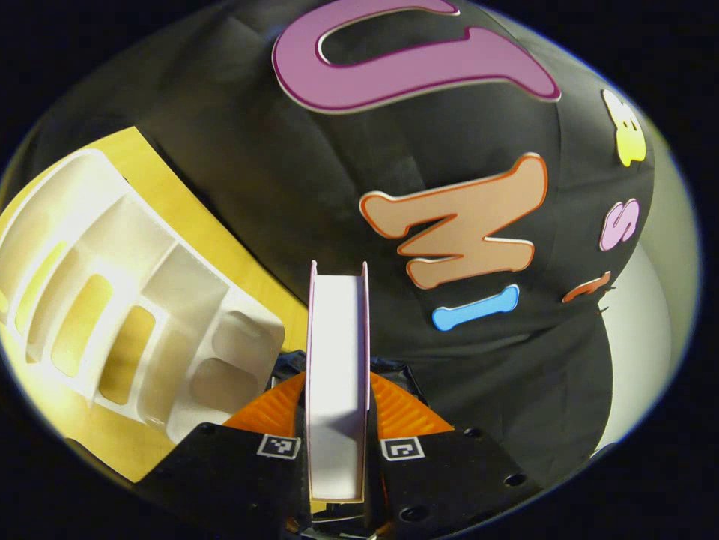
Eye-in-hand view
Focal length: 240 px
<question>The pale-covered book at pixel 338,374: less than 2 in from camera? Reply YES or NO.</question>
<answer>NO</answer>
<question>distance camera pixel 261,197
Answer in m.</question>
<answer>Approximately 0.393 m</answer>
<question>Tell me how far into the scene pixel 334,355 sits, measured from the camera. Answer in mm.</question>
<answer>Approximately 117 mm</answer>
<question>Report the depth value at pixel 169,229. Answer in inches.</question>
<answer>Approximately 7.4 in</answer>
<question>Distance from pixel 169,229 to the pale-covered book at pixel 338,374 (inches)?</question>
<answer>Approximately 9.0 in</answer>
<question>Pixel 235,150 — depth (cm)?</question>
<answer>Approximately 31.7 cm</answer>
